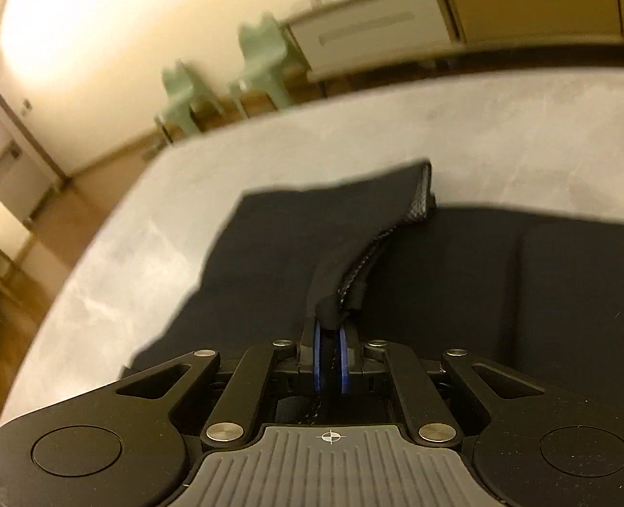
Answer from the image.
how much further back is the spot at x=86, y=158 compared to the grey sideboard @ x=424, y=34
2.40 m
Let me know the depth of the spot at x=44, y=158.
3.51 m
Does the gap between the lens and the spot at x=90, y=225 exceed 0.9 m?
yes
how far away is the spot at x=481, y=406 from the camera in this shot
0.06 m
The spot at x=69, y=73 vs the spot at x=78, y=148, which is nearer the lens?
the spot at x=69, y=73
Could you work out the distance between the grey sideboard @ x=424, y=34 and the spot at x=90, y=225?
2.24 m
At what distance from the camera does the spot at x=448, y=288 appear?
0.16 m
